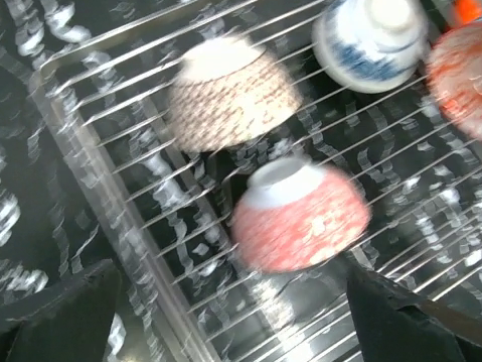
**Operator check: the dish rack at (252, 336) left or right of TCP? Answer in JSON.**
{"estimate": "right"}

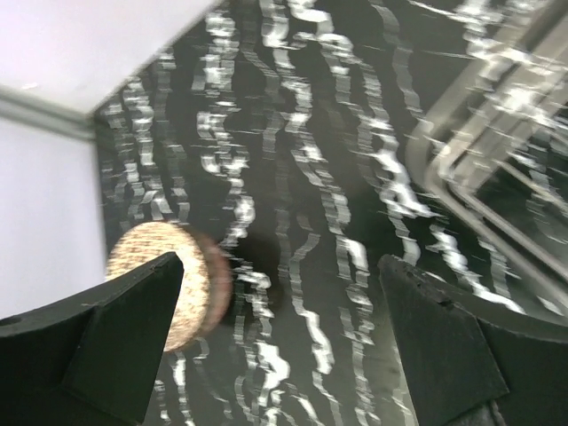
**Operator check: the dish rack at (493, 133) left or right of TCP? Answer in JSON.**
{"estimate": "right"}

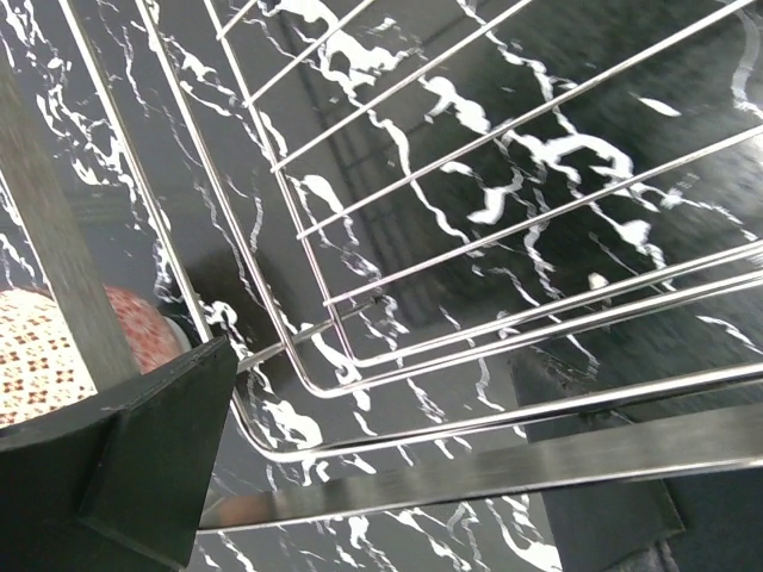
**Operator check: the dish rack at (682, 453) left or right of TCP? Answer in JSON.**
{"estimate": "right"}

